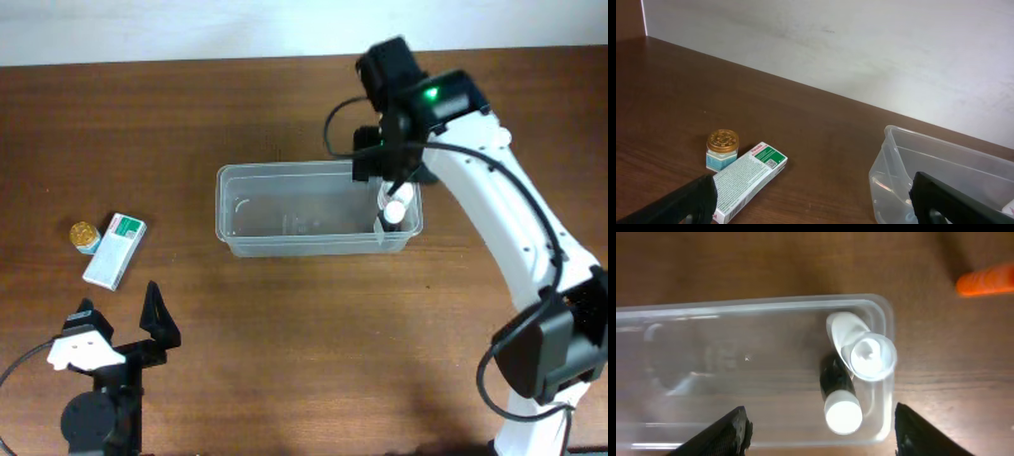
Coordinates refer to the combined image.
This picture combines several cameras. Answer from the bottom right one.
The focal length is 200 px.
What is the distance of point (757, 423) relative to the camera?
0.293m

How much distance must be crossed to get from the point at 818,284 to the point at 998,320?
0.234 metres

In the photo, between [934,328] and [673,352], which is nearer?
[934,328]

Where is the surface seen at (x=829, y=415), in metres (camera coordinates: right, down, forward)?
(0.013, 0.059, 0.165)

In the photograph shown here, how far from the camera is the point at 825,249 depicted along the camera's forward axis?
24.9 centimetres

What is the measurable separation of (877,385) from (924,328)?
0.097 meters

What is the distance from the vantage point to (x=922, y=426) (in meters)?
0.070

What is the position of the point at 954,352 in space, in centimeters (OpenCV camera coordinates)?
(18.6, 1.2, 26.3)

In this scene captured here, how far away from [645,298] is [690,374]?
0.118 metres

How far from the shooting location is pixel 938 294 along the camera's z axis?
252 millimetres

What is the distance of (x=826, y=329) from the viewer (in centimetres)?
26.6

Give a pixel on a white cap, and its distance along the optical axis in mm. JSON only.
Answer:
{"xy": [840, 403], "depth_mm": 164}

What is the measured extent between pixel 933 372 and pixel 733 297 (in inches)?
11.15

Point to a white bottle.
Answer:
(865, 350)

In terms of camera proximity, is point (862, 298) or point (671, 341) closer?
point (862, 298)

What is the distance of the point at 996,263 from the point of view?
0.243 m

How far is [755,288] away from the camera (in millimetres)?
260

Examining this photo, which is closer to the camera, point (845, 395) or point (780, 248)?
point (845, 395)

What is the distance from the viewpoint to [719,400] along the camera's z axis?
290 mm
